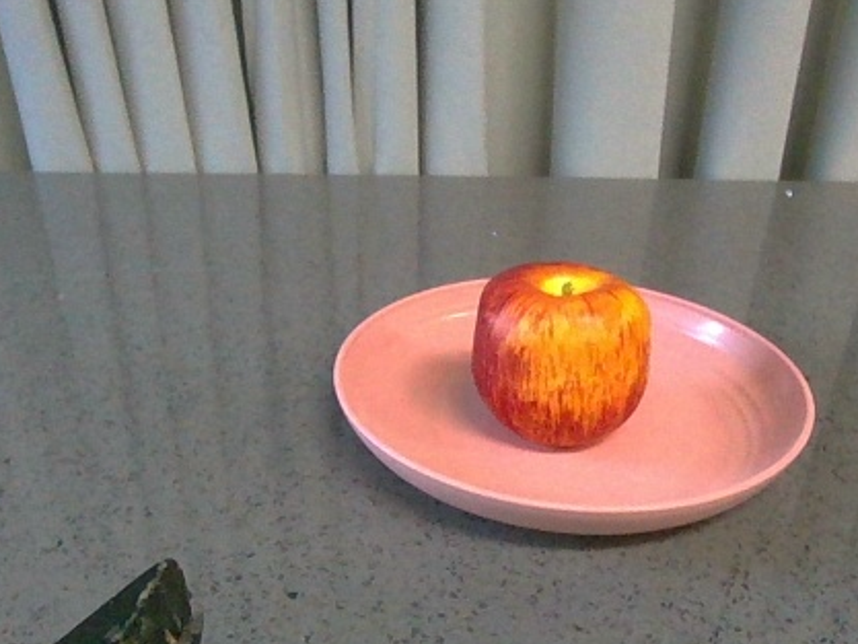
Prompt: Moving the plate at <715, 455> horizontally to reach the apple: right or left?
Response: Left.

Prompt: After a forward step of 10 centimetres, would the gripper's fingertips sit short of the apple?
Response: Yep.

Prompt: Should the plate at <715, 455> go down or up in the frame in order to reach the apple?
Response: Up.

